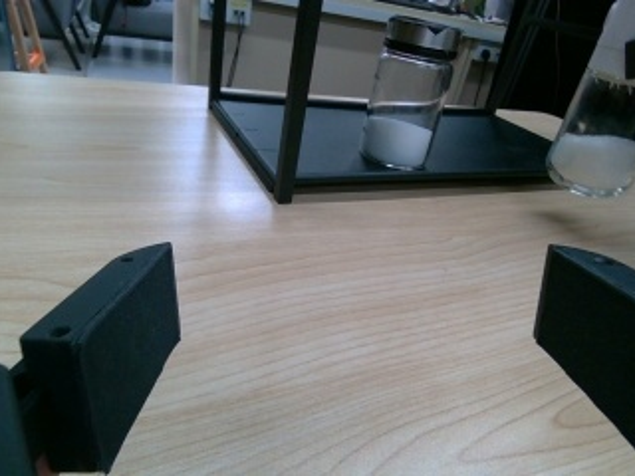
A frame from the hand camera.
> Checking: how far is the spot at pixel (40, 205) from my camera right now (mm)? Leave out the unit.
234
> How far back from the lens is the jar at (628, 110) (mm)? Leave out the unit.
275
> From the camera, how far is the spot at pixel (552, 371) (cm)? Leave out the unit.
19.4
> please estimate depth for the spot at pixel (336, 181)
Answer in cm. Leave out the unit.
29.9
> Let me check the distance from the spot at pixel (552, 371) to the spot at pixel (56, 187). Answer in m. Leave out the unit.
0.282
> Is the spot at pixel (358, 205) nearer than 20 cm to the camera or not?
no
